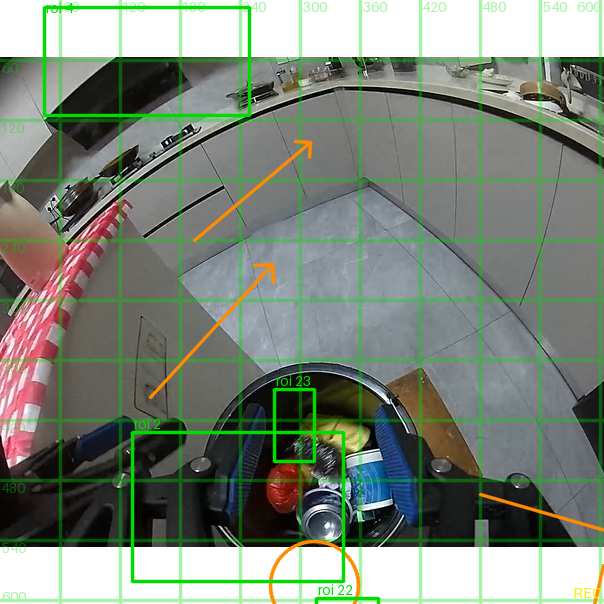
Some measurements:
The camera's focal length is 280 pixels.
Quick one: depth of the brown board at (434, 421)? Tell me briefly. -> Looks like 0.433 meters.
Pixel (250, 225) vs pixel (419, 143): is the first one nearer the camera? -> No
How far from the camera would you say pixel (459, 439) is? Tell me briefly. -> 0.395 meters or so.
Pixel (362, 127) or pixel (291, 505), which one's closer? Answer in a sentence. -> Pixel (291, 505) is nearer.
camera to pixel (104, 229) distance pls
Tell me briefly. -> Looks like 0.422 meters.
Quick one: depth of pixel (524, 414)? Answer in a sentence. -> The depth is 0.679 meters.
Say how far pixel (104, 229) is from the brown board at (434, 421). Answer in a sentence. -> That's roughly 0.718 meters.
